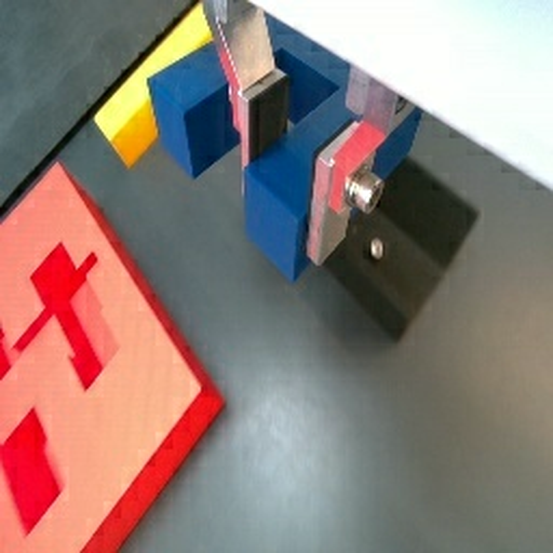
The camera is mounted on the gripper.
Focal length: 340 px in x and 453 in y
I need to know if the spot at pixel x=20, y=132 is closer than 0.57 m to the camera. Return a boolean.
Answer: true
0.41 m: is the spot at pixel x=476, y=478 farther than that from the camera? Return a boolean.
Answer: false
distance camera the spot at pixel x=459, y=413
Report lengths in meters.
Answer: 0.236 m
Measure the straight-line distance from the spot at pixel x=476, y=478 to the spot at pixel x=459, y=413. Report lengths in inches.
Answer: 1.3 in
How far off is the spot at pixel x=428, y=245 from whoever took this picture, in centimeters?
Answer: 26.6 cm
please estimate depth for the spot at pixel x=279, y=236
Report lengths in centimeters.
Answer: 14.6 cm
